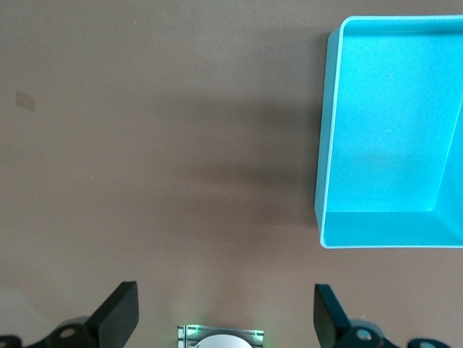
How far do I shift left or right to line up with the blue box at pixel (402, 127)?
right: 267 mm
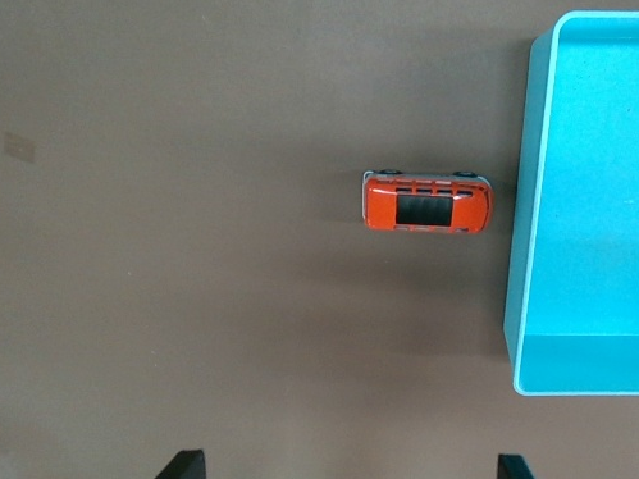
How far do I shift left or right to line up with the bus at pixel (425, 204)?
right: 47 mm
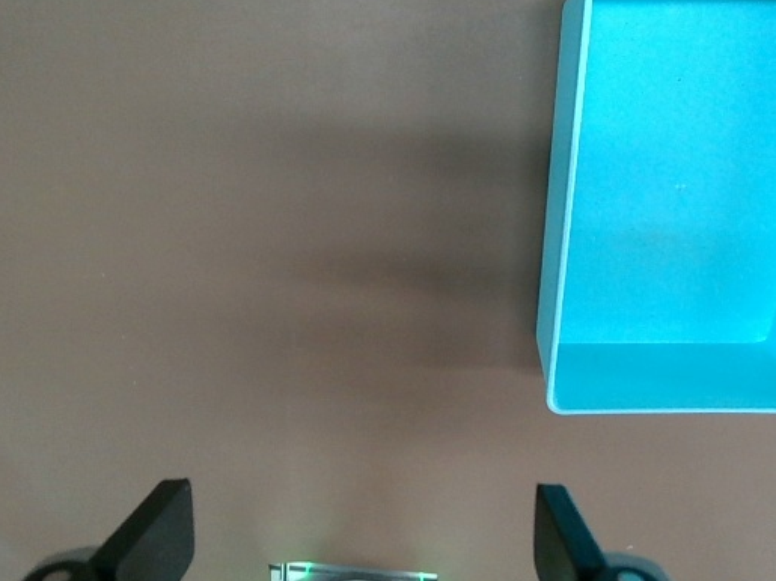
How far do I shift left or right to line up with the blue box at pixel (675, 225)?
right: 248 mm
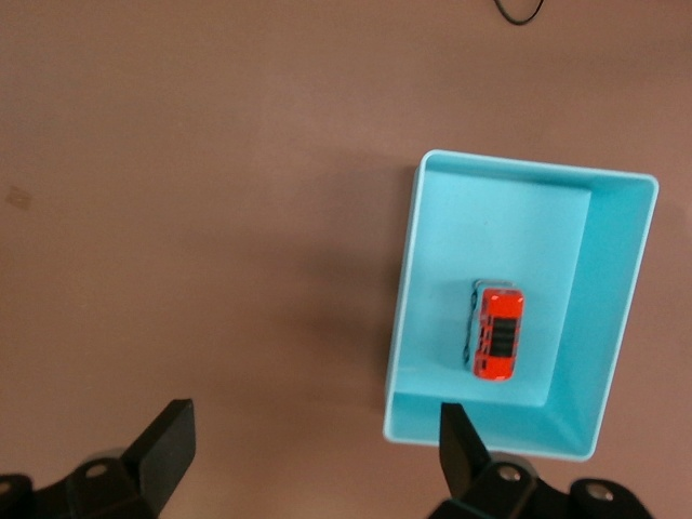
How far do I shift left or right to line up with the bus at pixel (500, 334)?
right: 190 mm
